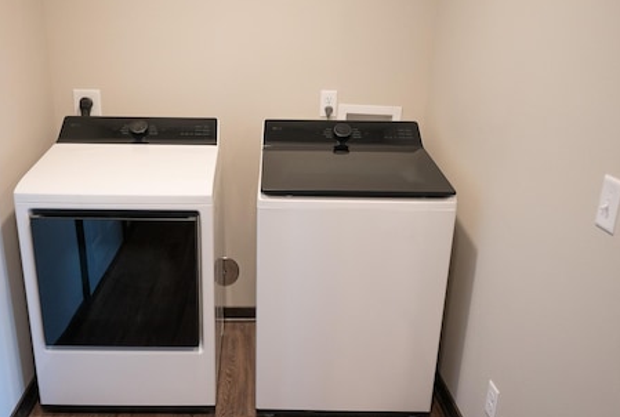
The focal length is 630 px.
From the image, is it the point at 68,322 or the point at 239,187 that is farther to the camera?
the point at 239,187

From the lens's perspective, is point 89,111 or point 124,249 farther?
point 89,111

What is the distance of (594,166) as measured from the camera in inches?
54.4

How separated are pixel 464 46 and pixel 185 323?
51.3 inches

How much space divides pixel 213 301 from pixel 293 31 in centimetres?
109

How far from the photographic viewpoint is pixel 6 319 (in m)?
1.93

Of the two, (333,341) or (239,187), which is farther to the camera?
(239,187)

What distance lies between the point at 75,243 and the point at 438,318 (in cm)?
119

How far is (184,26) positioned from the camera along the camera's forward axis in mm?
2380

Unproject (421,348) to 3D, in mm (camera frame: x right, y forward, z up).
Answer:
(373, 2118, -471)

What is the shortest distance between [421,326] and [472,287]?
0.21 m

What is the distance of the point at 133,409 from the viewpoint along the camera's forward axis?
2158 millimetres

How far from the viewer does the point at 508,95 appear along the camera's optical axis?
179 centimetres

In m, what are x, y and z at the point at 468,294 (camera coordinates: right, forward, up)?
(0.51, 2.07, -0.28)

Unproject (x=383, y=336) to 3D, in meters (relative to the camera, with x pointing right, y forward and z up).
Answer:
(0.24, 2.09, -0.42)

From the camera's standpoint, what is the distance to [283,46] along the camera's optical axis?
2.44 m

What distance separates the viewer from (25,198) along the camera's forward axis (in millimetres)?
1814

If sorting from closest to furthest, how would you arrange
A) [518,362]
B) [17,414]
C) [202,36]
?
[518,362]
[17,414]
[202,36]

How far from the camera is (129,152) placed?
7.19ft

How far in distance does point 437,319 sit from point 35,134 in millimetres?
1557

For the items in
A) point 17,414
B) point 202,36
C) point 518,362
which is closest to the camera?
point 518,362

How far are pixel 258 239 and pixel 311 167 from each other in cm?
32

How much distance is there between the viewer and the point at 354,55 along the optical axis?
8.15 ft
